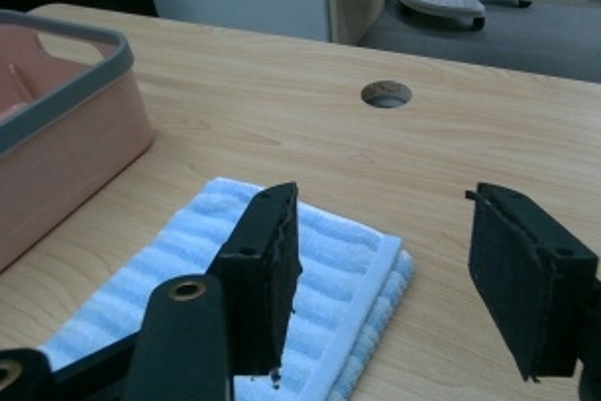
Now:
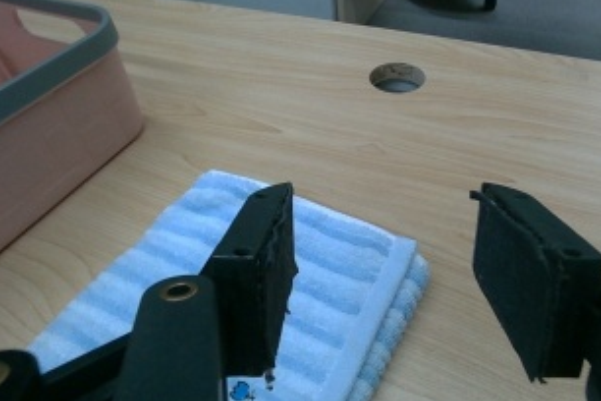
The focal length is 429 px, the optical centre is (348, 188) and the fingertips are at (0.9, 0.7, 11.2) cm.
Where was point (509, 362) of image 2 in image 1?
[483, 342]
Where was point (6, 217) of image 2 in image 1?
[32, 220]
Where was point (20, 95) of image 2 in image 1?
[48, 111]
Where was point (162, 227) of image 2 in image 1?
[173, 228]
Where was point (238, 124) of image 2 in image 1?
[240, 137]
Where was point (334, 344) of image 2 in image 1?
[329, 326]
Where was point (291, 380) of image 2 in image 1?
[292, 357]
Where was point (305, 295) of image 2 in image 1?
[304, 286]
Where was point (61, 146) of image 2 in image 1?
[82, 156]
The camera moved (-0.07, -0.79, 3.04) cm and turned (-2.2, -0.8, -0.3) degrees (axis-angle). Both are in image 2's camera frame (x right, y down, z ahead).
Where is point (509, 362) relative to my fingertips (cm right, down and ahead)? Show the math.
In image 1: (483, 342)
Lens distortion: small
Without the rotation = (483, 342) rotated by (2.2, 0.8, 0.3) degrees = (487, 325)
Parallax in y = 325 - 362 = -37 px
Pixels from centre = 325 - 188 = 137 px
Depth = (focal length * move down - pixels from centre * move ahead) / parallax = (429 * (-0.79) - 137 * 3.04) / (-37) = (-338.91 - 416.48) / (-37) = -755.39 / (-37) = 20.4 cm
Right of the camera = (x - centre x) * depth / focal length = (509 - 348) * 20.4 / 429 = 7.7 cm
Down from the camera = (y - centre y) * depth / focal length = (362 - 188) * 20.4 / 429 = 8.3 cm
Offset = (right, down, depth) - fingertips = (7.7, 8.3, 20.4) - (0.9, 0.7, 11.2) = (6.8, 7.6, 9.2) cm
Is that point where the fingertips would close? no
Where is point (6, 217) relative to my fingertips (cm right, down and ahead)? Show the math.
In image 1: (32, 220)
Lens distortion: small
Without the rotation = (32, 220) rotated by (2.2, 0.8, 0.3) degrees = (42, 202)
Parallax in x = 42 - 6 = 36 px
Pixels from centre = 42 - 348 = -306 px
Depth = (focal length * move right - pixels from centre * move ahead) / parallax = (429 * (-0.07) - (-306) * 3.04) / 36 = (-30.03 - (-930.24)) / 36 = 900.21 / 36 = 25.0 cm
Right of the camera ~ -20.2 cm
Down from the camera ~ 1.7 cm
Offset = (right, down, depth) - fingertips = (-20.2, 1.7, 25.0) - (0.9, 0.7, 11.2) = (-21.1, 1.0, 13.8) cm
Is that point where the fingertips would close? no
